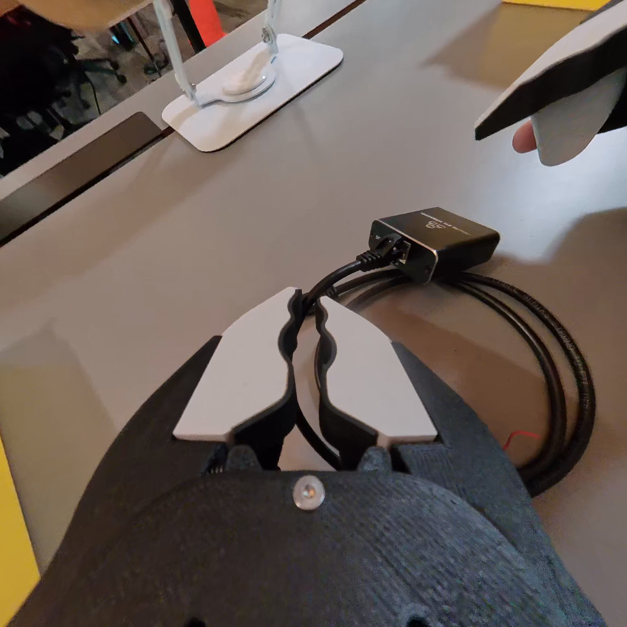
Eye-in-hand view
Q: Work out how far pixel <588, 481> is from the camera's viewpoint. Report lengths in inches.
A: 5.0 in
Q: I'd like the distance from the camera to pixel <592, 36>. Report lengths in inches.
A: 4.3 in
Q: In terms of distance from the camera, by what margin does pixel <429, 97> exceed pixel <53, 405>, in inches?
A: 2.3 in
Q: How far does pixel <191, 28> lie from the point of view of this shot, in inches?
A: 55.6 in
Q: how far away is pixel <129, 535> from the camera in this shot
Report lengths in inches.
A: 1.8 in
